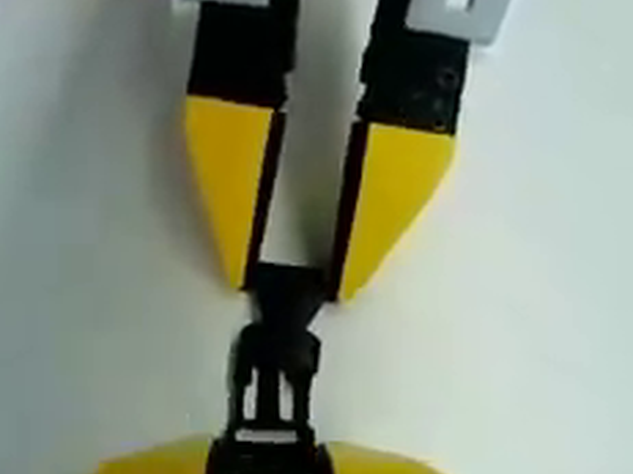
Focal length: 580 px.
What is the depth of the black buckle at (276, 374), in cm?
14.1
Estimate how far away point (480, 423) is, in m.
0.132
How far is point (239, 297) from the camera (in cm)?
15.4
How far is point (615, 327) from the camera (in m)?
0.147
